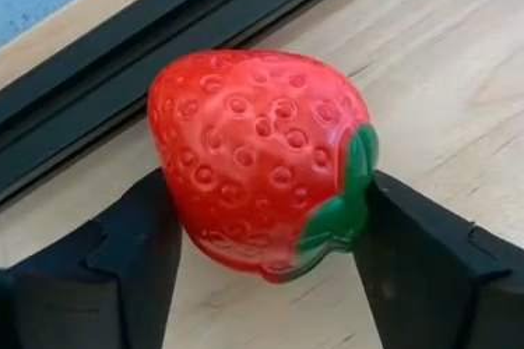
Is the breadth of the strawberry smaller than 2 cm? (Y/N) N
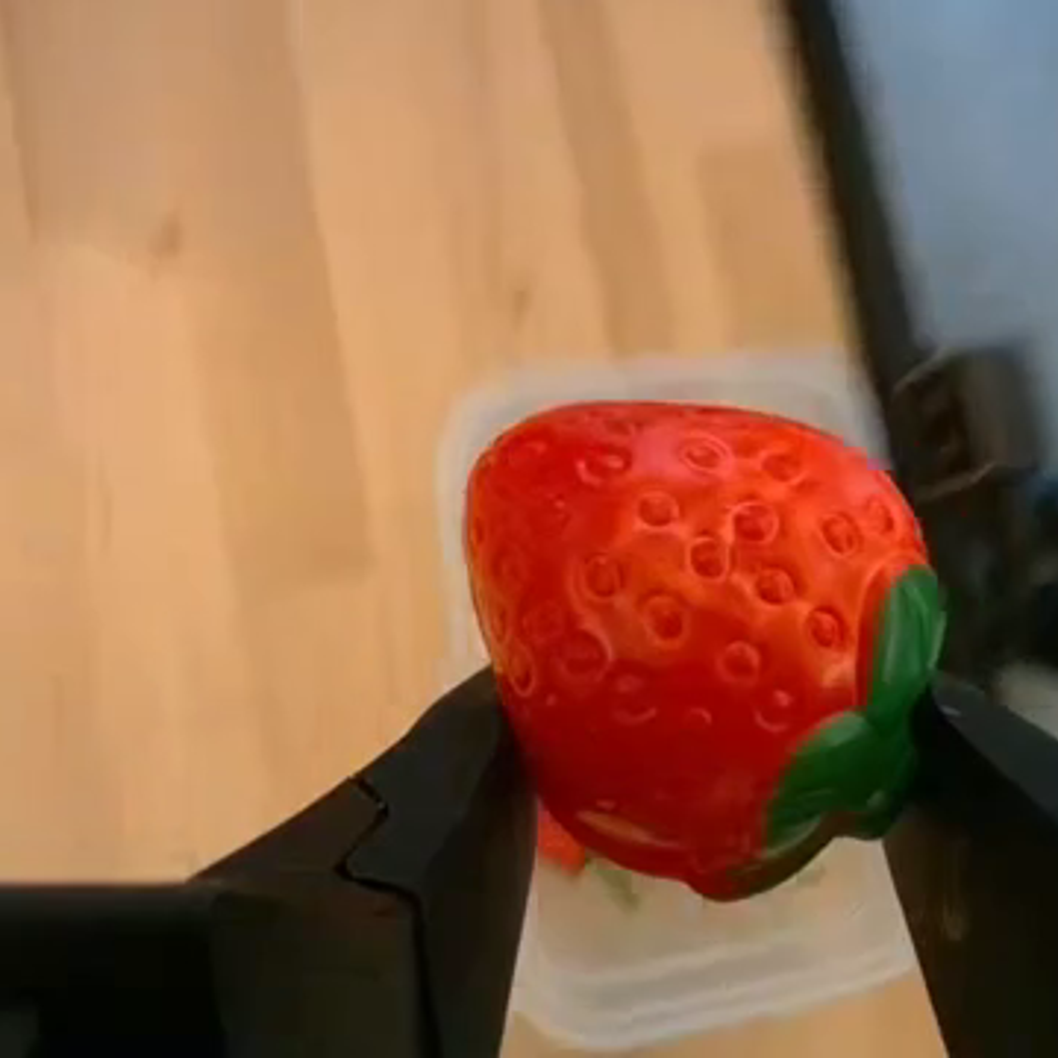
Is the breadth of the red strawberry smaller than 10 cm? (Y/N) Y
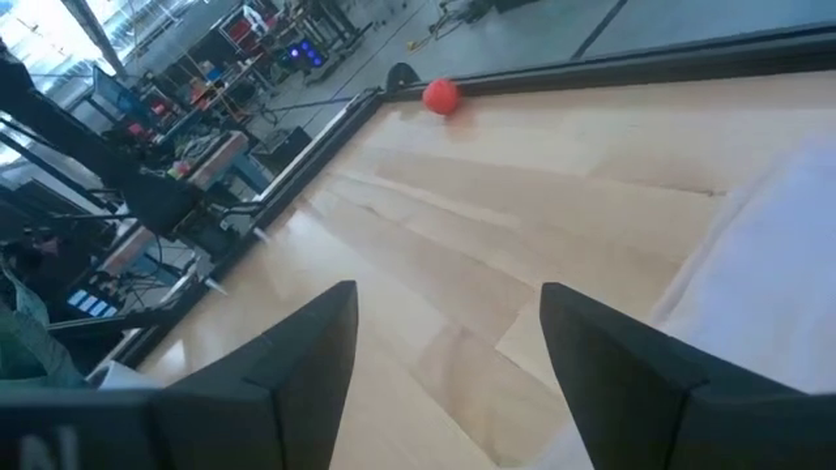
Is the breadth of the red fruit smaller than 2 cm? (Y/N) N
